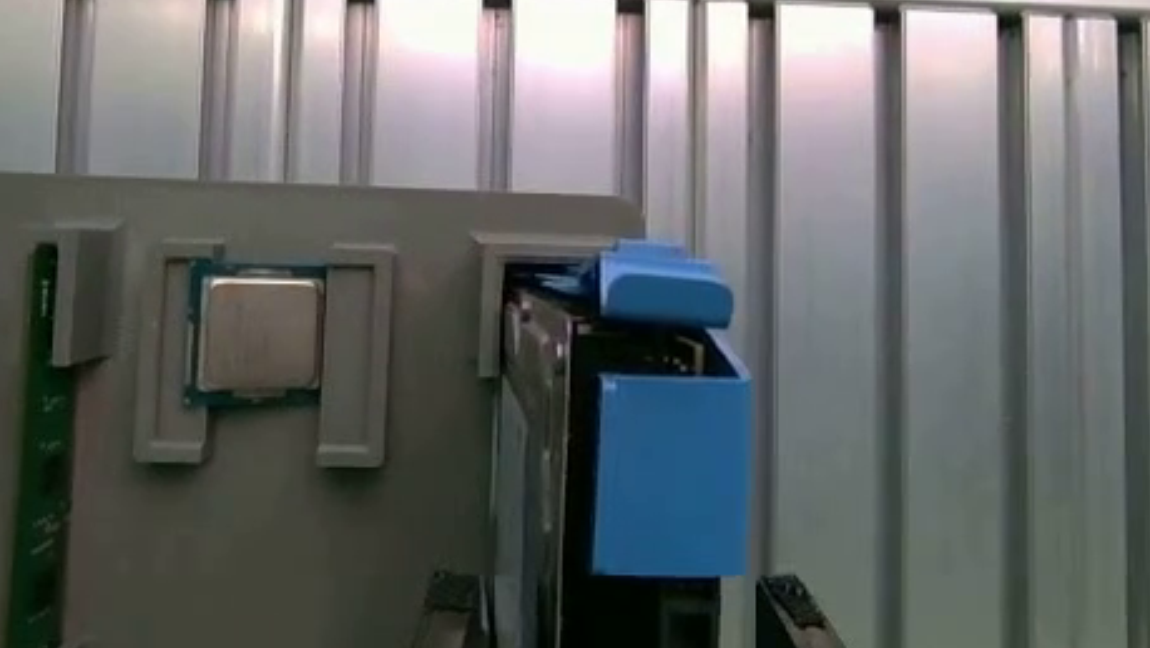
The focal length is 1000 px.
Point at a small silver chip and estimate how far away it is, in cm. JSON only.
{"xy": [257, 322], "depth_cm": 26.4}
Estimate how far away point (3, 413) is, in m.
0.27
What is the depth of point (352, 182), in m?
0.29
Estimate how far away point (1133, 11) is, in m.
0.31
